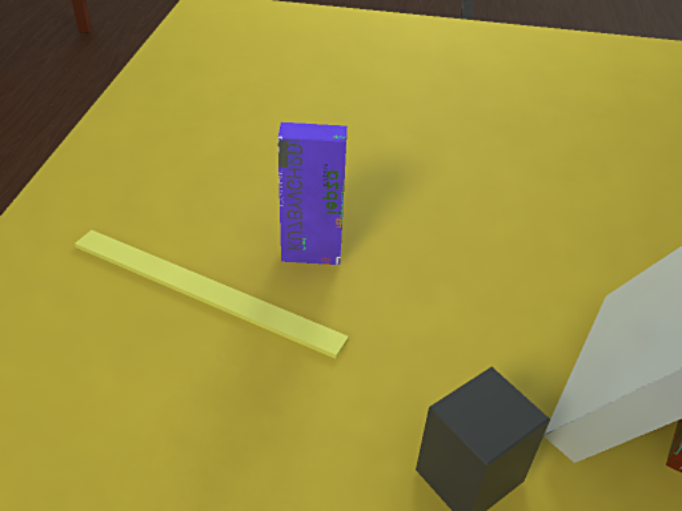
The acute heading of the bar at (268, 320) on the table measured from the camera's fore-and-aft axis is 65 degrees.
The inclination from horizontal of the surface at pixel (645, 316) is 65 degrees.
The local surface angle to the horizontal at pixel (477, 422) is 0 degrees.
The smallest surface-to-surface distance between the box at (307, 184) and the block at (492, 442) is 17.4 cm.
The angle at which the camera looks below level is 42 degrees.
